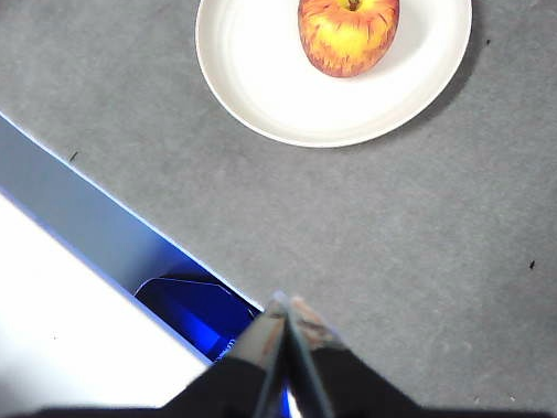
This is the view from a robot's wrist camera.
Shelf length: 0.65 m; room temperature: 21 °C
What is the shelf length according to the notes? 0.65 m
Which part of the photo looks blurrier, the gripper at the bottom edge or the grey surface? The gripper
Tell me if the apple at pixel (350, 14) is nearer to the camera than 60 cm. yes
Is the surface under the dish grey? Yes, the surface is grey.
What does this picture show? A red and yellow fruit sits on a white plate on a grey surface, with a white and blue object at the lower left and a dark gripper at the bottom edge.
